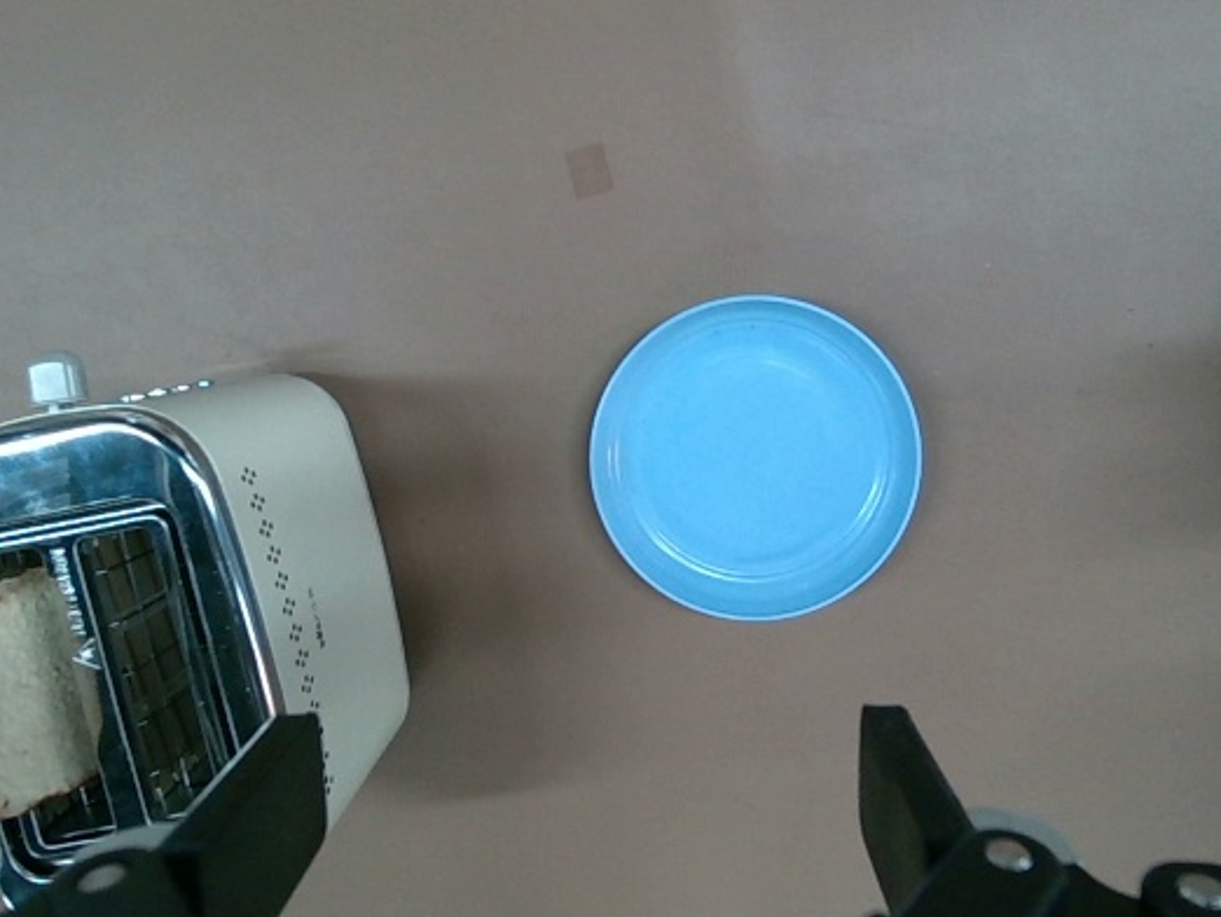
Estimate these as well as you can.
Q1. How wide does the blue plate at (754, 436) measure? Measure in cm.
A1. 19.8 centimetres.

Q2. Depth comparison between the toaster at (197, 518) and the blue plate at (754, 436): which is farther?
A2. The blue plate.

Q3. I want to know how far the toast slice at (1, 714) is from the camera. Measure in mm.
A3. 386 millimetres.

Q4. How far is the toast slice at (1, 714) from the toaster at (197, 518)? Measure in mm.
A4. 117 millimetres.

